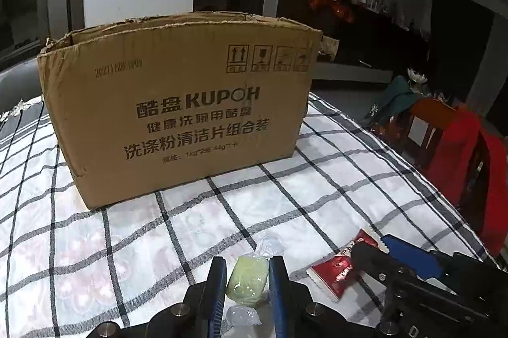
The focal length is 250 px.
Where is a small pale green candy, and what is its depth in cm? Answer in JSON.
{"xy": [248, 278], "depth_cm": 11.6}
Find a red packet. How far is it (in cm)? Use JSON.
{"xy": [335, 275], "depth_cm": 17.3}
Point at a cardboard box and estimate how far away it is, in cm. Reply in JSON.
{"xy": [160, 102], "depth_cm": 16.3}
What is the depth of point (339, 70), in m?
2.27
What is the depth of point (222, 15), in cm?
24.5
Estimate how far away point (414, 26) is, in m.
2.41
